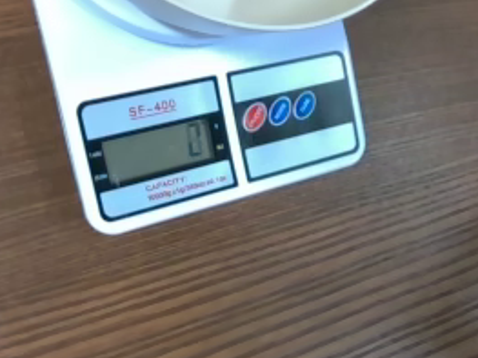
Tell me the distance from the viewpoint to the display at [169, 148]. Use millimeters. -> approximately 278 mm
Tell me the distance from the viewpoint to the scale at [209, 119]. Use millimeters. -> approximately 286 mm
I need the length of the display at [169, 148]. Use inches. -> approximately 2.0 in
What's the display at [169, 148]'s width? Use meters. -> approximately 0.020 m
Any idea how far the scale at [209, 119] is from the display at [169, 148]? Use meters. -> approximately 0.024 m
